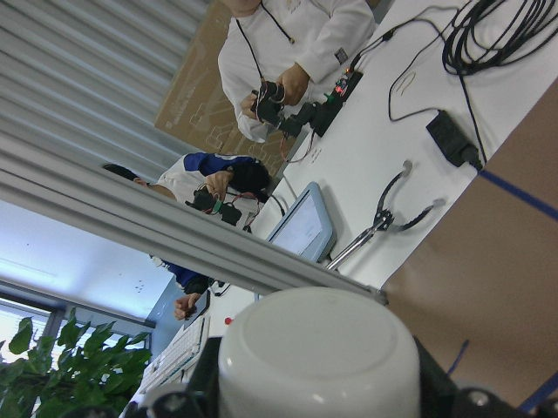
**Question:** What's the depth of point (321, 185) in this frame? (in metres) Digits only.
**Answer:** 1.016

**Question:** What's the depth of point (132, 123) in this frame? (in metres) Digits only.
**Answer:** 3.138

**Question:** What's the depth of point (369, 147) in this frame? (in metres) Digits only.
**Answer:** 0.909

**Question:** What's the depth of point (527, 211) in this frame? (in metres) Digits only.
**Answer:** 0.460

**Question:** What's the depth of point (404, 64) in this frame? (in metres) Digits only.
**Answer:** 0.920

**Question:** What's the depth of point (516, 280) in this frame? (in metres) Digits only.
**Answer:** 0.440

